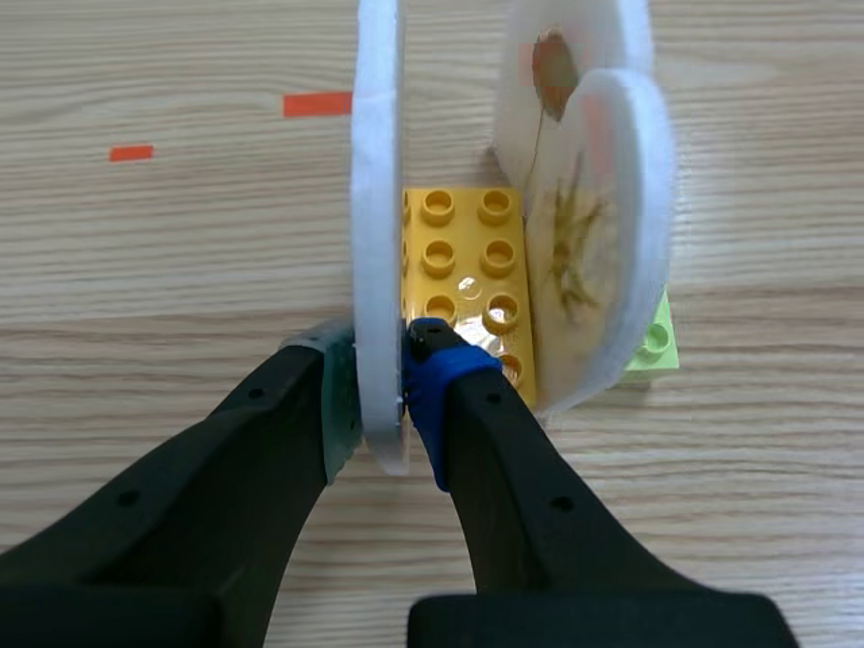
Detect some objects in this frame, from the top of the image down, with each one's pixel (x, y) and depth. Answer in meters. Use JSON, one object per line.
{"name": "orange tape strip", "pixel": [338, 103], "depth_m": 0.190}
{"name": "orange tape strip", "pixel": [142, 151], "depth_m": 0.184}
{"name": "yellow toy brick", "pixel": [463, 250], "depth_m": 0.143}
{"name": "green toy brick", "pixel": [658, 355], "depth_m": 0.144}

